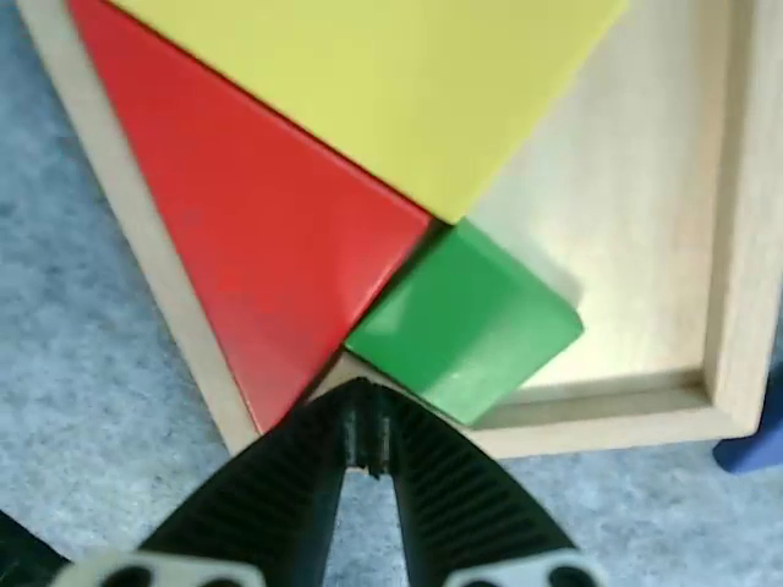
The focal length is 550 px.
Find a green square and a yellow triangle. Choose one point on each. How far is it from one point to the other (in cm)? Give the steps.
Green square: pixel (471, 324), depth ≈ 10.8 cm
Yellow triangle: pixel (404, 72), depth ≈ 8.6 cm
Offset across the image ≈ 4.3 cm
Depth offset = 10.8 − 8.6 = 2.2 cm
Straight-line distance = √(offset across the image² + depth offset²) = √(4.3² + 2.2²) = 4.8 cm
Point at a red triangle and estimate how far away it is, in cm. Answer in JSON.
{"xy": [245, 245], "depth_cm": 10.3}
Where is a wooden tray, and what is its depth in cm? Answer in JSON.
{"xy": [722, 245], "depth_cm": 10.0}
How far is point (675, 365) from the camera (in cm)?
11.9
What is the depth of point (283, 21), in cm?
8.4
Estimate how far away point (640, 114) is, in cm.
9.4
